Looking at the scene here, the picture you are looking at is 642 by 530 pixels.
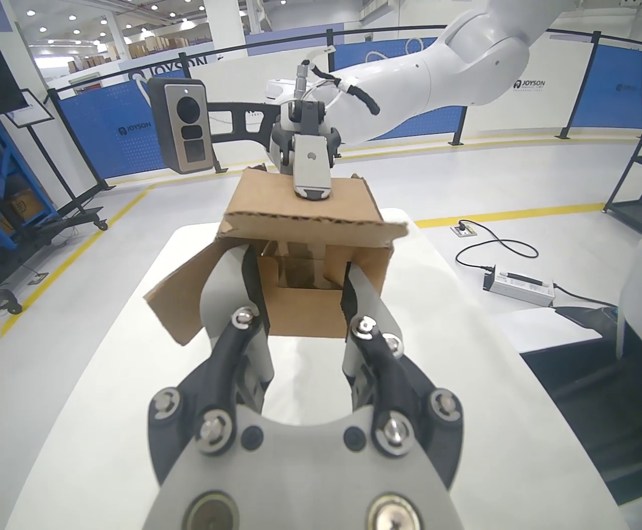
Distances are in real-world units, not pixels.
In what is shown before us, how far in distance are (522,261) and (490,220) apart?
43.3cm

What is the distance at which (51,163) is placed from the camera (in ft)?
6.961

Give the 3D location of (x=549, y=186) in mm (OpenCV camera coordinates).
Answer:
(1975, -670, 1812)

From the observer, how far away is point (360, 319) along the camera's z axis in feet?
0.304

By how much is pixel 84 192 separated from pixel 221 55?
2223mm

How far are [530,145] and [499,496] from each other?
12.160 ft

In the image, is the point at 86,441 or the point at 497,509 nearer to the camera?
the point at 497,509

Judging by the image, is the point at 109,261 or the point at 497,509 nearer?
the point at 497,509

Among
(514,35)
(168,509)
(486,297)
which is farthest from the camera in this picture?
(486,297)

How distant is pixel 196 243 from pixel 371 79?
0.470 metres

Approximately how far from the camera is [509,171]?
82.52 inches

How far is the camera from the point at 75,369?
3.329 ft

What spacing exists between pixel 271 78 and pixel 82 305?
256.9 cm

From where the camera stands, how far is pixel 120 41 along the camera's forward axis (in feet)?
10.492

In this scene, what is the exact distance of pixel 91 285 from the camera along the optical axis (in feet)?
4.851

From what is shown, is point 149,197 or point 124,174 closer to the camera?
point 149,197

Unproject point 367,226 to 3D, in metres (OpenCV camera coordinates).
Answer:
(0.028, -0.020, 0.111)

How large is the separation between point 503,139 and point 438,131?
0.800 metres

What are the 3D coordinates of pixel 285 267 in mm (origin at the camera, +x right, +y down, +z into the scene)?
(-13, -1, 147)

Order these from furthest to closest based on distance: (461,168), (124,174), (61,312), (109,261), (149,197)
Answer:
(124,174) → (149,197) → (461,168) → (109,261) → (61,312)

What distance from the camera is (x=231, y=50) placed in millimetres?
2271

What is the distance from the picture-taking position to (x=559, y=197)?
168.9 centimetres

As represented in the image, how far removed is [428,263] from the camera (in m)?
0.451
